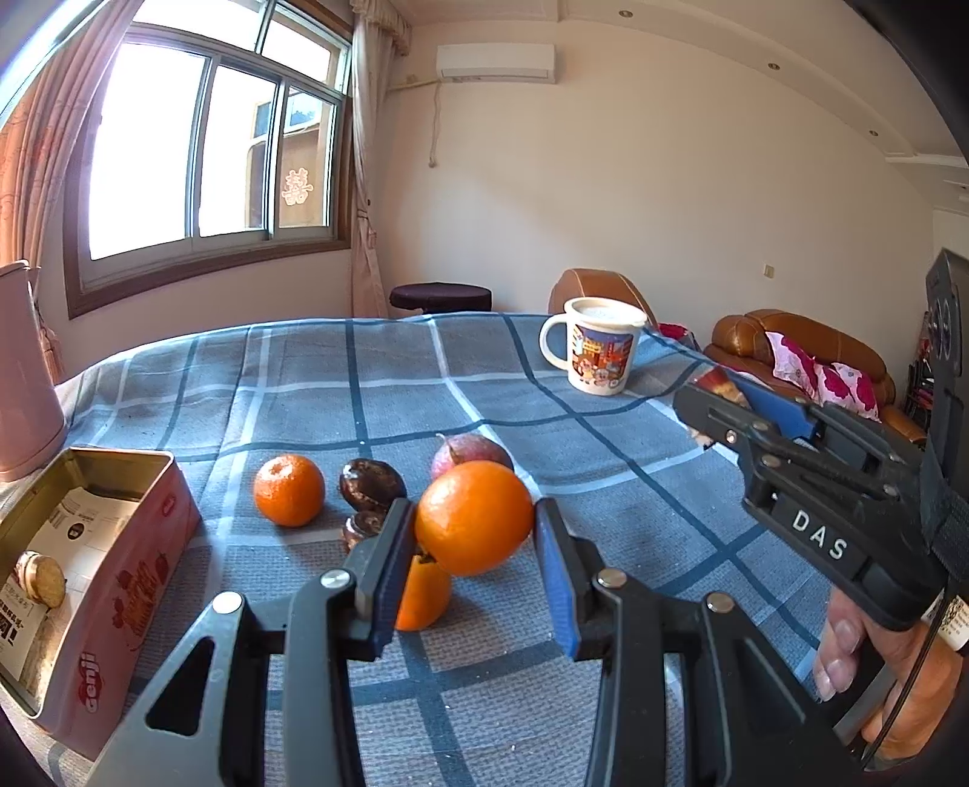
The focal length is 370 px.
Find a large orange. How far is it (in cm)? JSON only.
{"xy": [476, 514], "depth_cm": 10.4}
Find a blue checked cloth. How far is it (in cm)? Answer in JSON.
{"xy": [469, 700], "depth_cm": 12.1}
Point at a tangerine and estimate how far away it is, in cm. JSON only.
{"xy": [425, 597], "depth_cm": 14.6}
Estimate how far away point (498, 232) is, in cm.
223.6
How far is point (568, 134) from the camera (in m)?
1.838
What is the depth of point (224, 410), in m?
0.305
